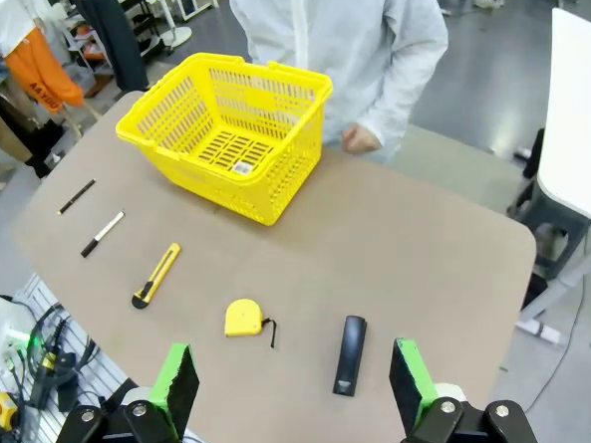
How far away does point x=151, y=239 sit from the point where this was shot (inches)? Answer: Approximately 27.4 inches
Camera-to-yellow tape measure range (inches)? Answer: Approximately 22.6 inches
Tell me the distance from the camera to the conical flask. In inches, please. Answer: No conical flask in view
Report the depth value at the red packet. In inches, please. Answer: Red packet not found
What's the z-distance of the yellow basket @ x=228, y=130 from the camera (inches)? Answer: Approximately 30.6 inches
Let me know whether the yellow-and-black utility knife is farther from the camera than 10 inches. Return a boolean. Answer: True
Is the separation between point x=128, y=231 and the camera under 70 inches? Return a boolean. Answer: True
